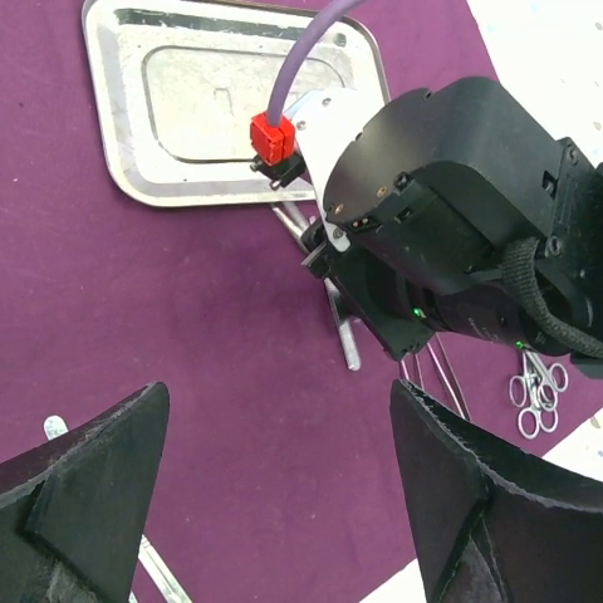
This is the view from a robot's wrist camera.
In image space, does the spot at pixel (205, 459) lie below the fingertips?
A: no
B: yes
B
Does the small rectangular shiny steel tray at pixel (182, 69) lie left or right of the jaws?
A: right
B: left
B
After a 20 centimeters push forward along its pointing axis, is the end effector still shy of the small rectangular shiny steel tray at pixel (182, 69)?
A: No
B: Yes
B
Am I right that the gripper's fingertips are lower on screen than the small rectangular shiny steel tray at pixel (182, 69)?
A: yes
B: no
A
